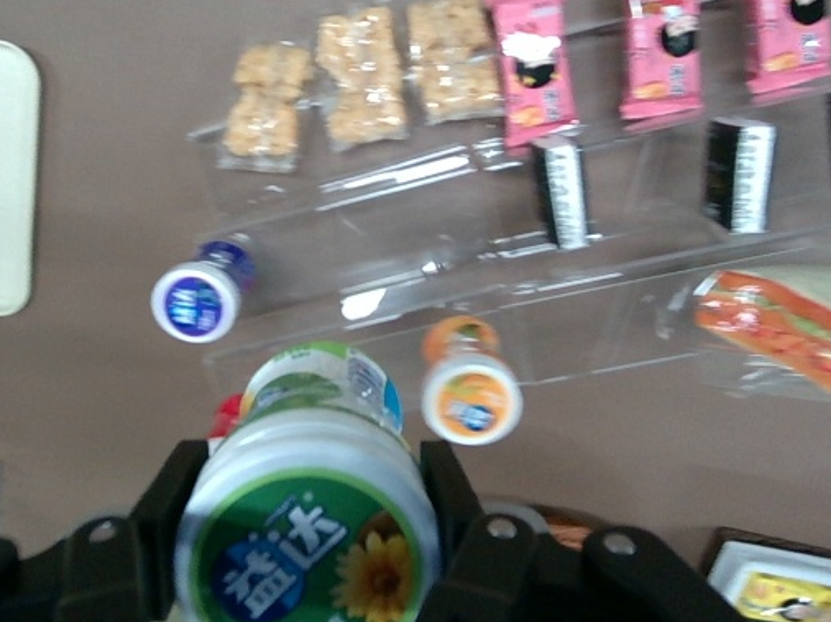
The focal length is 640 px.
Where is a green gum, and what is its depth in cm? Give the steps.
Pixel: (309, 540)
Edge pixels: (192, 490), (426, 490)
Apparent span = 426 - 192 = 234 px
Physical span ≈ 4.7 cm
Depth = focal length · physical span / apparent span = 640 · 4.7 / 234 = 12.9 cm
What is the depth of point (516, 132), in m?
0.504
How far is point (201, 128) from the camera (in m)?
0.577
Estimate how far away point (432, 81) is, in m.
0.510
